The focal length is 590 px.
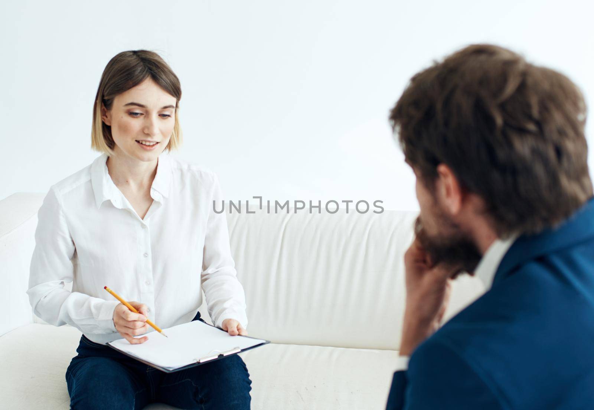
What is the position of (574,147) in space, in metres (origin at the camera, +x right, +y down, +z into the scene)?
(0.34, -0.07, 0.72)

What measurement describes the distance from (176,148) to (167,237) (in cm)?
25

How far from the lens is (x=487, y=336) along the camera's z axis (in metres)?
0.65

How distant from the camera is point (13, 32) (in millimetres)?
3129

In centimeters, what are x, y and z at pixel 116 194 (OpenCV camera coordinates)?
(-46, -3, 151)

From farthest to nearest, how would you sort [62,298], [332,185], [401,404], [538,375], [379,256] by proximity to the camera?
1. [332,185]
2. [379,256]
3. [62,298]
4. [401,404]
5. [538,375]

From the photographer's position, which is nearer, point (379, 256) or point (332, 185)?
point (379, 256)

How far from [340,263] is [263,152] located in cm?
102

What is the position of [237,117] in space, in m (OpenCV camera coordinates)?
(-0.29, -0.43, 2.88)

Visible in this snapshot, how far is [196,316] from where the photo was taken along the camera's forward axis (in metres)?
1.64

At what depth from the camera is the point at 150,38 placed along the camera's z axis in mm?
2918

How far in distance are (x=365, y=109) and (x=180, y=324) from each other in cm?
158

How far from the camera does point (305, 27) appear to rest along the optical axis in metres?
2.74

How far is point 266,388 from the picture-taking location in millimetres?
1639

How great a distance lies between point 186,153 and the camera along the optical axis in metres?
2.95

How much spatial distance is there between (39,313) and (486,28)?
2107 mm

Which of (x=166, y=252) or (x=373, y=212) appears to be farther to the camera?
(x=373, y=212)

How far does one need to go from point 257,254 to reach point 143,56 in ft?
2.79

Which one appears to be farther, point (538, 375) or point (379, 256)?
point (379, 256)

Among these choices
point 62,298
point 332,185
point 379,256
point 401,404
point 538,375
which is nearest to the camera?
point 538,375

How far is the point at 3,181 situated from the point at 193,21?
1426 mm

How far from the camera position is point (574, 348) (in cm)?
65

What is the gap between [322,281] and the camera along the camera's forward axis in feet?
6.63
